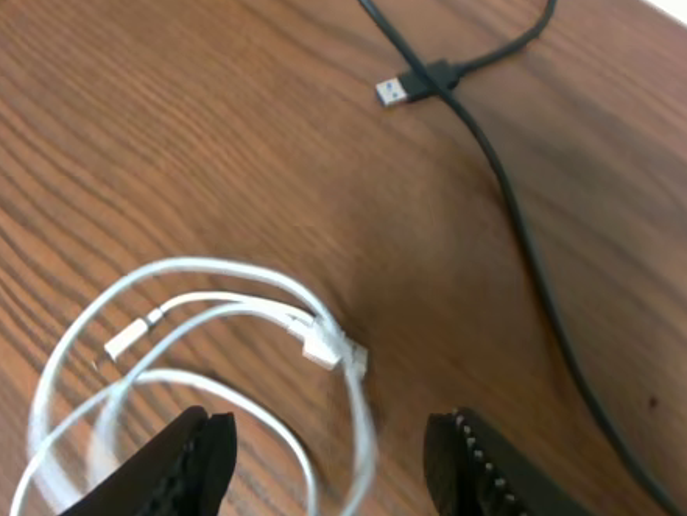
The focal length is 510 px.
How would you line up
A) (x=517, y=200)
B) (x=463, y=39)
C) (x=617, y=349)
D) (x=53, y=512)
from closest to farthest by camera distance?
(x=53, y=512) < (x=617, y=349) < (x=517, y=200) < (x=463, y=39)

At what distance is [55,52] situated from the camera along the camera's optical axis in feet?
0.85

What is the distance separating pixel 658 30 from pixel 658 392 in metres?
0.20

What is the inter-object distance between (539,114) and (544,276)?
0.290 feet

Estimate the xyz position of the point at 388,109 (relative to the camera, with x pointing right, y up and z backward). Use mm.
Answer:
(23, 75, -256)

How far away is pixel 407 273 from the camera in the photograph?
0.23 m

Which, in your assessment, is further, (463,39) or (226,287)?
(463,39)

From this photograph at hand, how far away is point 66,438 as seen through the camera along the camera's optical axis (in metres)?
0.20

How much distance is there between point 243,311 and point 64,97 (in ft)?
0.48

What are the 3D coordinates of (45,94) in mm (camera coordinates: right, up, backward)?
(-150, 83, -250)

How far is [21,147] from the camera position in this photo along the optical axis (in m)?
0.24

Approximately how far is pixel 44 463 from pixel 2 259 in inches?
3.58

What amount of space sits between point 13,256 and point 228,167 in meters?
0.10

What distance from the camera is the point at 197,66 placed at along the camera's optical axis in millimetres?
260

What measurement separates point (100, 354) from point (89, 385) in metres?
0.01

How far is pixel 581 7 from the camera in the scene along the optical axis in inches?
11.26

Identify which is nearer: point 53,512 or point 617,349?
point 53,512

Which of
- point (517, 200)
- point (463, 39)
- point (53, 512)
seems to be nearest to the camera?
point (53, 512)

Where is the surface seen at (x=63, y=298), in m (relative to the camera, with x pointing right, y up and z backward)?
(-0.121, -0.017, -0.214)

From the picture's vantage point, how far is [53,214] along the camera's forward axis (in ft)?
0.75

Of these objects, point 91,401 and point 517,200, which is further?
point 517,200

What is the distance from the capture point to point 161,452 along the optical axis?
0.240 feet

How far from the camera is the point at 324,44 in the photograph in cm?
26.9
